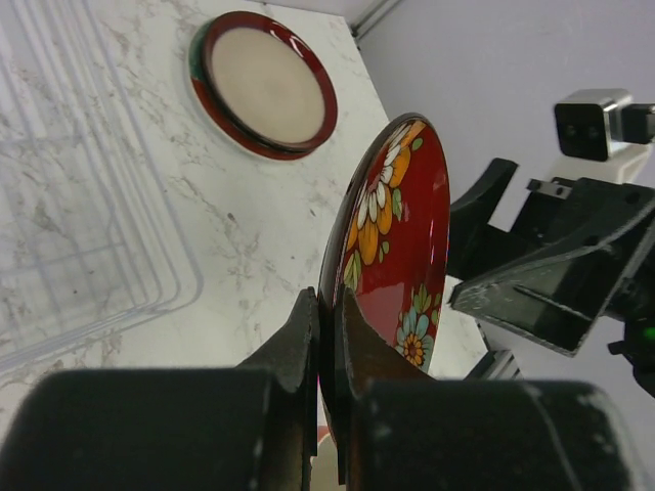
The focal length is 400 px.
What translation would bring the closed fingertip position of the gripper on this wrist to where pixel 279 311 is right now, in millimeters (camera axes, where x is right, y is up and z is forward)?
(-64, -61, 346)

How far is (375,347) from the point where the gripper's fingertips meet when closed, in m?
0.061

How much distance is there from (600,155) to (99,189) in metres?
0.433

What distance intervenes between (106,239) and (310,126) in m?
0.302

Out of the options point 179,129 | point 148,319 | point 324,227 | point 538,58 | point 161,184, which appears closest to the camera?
point 148,319

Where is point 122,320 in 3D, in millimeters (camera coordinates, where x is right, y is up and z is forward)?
(-202, -71, 380)

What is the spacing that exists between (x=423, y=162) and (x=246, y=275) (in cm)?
32.3

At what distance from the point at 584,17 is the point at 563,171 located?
17.99 inches

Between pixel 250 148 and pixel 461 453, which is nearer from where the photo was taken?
pixel 461 453

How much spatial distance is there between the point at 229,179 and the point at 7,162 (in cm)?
21.8

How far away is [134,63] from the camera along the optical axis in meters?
0.460

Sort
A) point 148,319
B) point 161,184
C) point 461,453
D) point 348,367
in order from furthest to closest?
point 161,184
point 148,319
point 348,367
point 461,453

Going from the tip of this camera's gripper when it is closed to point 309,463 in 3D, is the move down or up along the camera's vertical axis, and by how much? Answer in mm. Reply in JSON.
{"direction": "down", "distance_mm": 18}

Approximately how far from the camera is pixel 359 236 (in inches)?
6.35

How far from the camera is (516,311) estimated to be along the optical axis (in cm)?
22.2

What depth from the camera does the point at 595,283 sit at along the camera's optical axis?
222 millimetres

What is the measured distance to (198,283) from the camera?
438 millimetres

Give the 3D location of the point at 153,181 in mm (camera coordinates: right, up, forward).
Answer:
(-198, 72, 437)

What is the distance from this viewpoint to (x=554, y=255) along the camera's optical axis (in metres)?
0.215

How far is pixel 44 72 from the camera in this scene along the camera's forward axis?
0.396m

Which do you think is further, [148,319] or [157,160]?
[157,160]

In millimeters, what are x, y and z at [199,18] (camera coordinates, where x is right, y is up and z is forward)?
(-183, 310, 541)

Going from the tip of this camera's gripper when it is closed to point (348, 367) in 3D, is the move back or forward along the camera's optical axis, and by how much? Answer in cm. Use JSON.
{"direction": "back", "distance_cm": 7.3}

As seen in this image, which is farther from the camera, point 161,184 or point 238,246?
point 238,246

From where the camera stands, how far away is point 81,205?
38.5cm

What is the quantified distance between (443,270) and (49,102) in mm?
408

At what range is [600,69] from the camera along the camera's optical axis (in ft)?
1.942
